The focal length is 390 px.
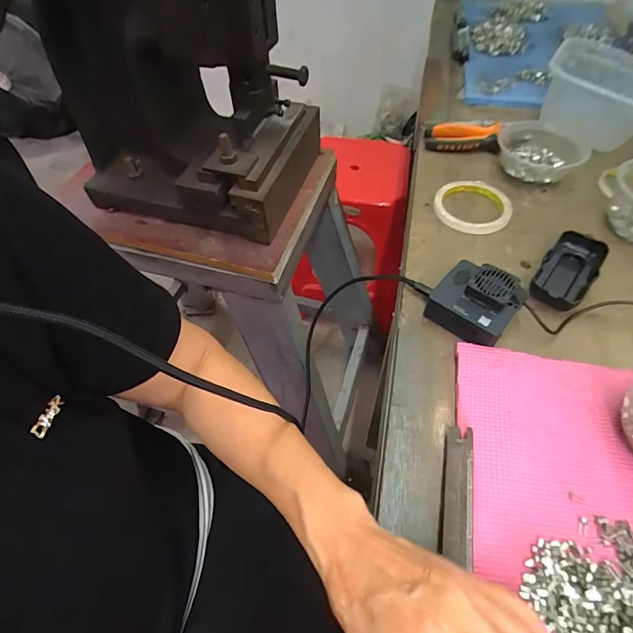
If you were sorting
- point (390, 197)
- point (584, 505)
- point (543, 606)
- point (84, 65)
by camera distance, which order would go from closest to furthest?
point (543, 606)
point (584, 505)
point (84, 65)
point (390, 197)

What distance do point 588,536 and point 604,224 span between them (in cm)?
37.7

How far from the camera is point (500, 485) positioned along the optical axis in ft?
1.02

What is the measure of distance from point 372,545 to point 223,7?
54.3 cm

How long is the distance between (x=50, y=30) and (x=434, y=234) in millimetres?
499

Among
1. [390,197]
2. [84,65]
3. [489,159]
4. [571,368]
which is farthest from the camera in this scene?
[390,197]

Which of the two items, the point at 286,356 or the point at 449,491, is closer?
the point at 449,491

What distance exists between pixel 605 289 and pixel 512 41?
0.61m

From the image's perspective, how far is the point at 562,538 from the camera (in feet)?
0.94

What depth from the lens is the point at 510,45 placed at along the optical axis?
76.7 cm

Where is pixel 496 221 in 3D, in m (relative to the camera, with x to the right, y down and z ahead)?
(0.225, -0.119, 0.486)

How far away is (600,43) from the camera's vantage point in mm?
766

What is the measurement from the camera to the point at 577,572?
27.0 centimetres

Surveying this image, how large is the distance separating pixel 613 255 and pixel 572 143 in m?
0.22

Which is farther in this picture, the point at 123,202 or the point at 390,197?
the point at 390,197

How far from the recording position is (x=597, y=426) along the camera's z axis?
1.097ft

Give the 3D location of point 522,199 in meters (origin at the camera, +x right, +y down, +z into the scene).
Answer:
(0.277, -0.158, 0.524)

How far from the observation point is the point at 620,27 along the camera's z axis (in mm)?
778

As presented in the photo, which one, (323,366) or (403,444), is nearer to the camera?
(403,444)

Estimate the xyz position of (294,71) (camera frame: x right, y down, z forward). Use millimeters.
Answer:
(-24, -275, 437)

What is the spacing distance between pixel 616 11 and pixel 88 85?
3.206 ft

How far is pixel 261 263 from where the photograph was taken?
0.51 m

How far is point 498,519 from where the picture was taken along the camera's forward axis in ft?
0.97
